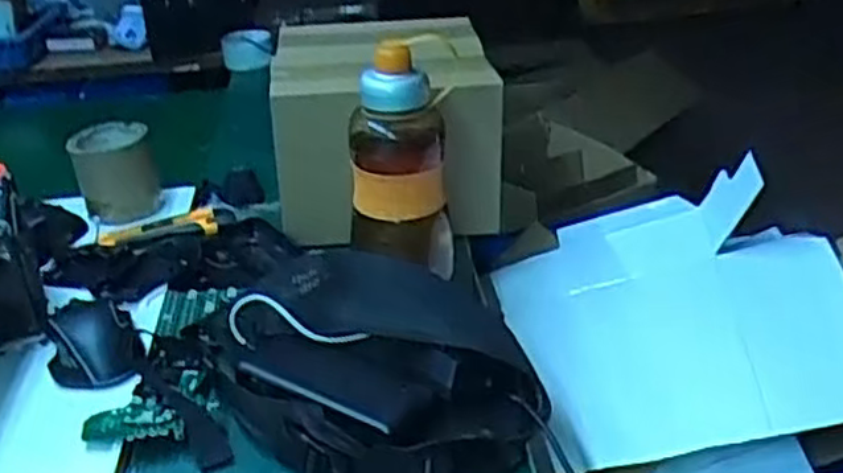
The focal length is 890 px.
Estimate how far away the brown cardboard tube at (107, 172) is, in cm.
96.2
